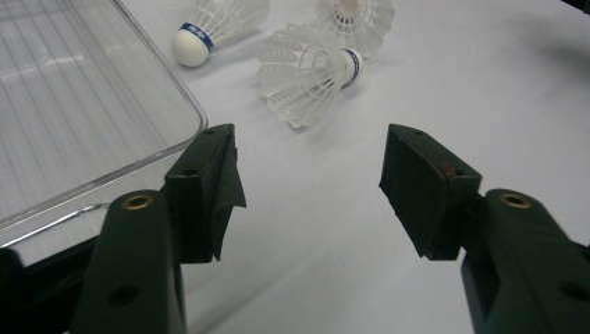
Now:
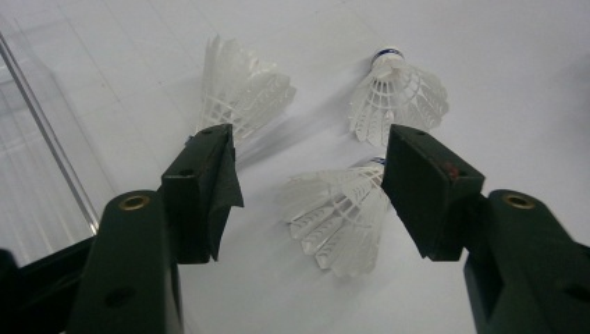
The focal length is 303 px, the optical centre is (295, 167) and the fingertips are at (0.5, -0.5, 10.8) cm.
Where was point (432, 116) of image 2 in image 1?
[384, 27]
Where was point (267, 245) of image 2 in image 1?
[246, 113]
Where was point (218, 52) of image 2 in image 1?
out of view
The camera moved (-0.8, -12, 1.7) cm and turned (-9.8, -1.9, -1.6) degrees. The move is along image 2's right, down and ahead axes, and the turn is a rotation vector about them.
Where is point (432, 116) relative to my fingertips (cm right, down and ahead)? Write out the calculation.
Same point in image 1: (384, 27)
Lens distortion: small
Without the rotation = (384, 27) rotated by (9.8, 1.9, 1.6) degrees = (410, -41)
Parallax in y = -41 - 116 = -157 px
Pixels from centre = -41 - 167 = -208 px
Depth = (focal length × move down - pixels from centre × move ahead) / parallax = (303 × (-12) - (-208) × 1.7) / (-157) = (-3636 - (-353.6)) / (-157) = -3282.4 / (-157) = 20.9 cm
Right of the camera = (x - centre x) × depth / focal length = (432 - 295) × 20.9 / 303 = 9.4 cm
Down from the camera = (y - centre y) × depth / focal length = (116 - 167) × 20.9 / 303 = -3.5 cm
From the fingertips = (right, down, depth) - fingertips = (9.4, -3.5, 20.9) - (0.5, -0.5, 10.8) = (8.9, -3.0, 10.1) cm
Between the fingers? no
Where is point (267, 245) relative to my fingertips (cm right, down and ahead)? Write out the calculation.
Same point in image 1: (246, 113)
Lens distortion: small
Without the rotation = (246, 113) rotated by (9.8, 1.9, 1.6) degrees = (257, 56)
Parallax in y = 56 - 245 = -189 px
Pixels from centre = 56 - 167 = -111 px
Depth = (focal length × move down - pixels from centre × move ahead) / parallax = (303 × (-12) - (-111) × 1.7) / (-189) = (-3636 - (-188.7)) / (-189) = -3447.3 / (-189) = 18.2 cm
Right of the camera = (x - centre x) × depth / focal length = (267 - 295) × 18.2 / 303 = -1.7 cm
Down from the camera = (y - centre y) × depth / focal length = (245 - 167) × 18.2 / 303 = 4.7 cm
From the fingertips = (right, down, depth) - fingertips = (-1.7, 4.7, 18.2) - (0.5, -0.5, 10.8) = (-2.2, 5.2, 7.4) cm
Between the fingers? no
